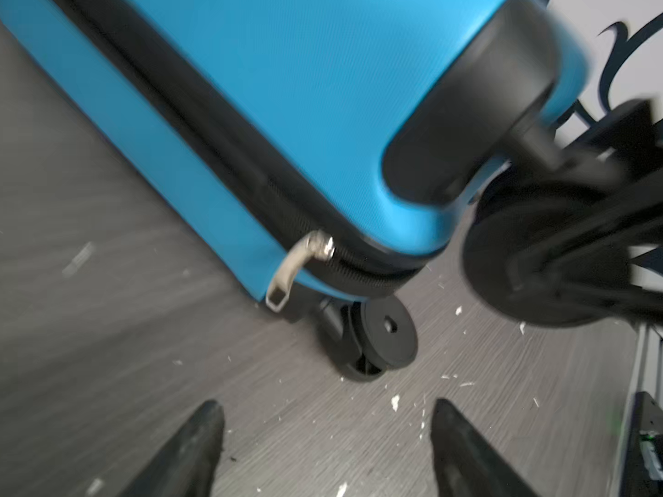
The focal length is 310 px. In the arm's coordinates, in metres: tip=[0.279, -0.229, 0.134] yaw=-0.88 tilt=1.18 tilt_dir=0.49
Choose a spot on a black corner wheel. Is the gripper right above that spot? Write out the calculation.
Black corner wheel: at (386, 332)
Spot straight below the gripper: (227, 463)
Error right in the picture ~ 0.090 m
Error up in the picture ~ 0.074 m
Picture right, in the arm's axes = (cos(yaw), sin(yaw)) = (cos(-0.88), sin(-0.88)) = (0.637, -0.771)
Picture up, in the arm's axes = (-sin(yaw), cos(yaw)) = (0.771, 0.637)
Move = error right * picture right + error up * picture up = 0.090 * (0.637, -0.771) + 0.074 * (0.771, 0.637) = (0.114, -0.022) m
New position = tip + move = (0.279, -0.229) + (0.114, -0.022) = (0.393, -0.251) m
Distance to move = sqrt(0.114**2 + (-0.022)**2) = 0.116 m
Lined up (within 0.02 m)? 0.116 >= 0.02, so no
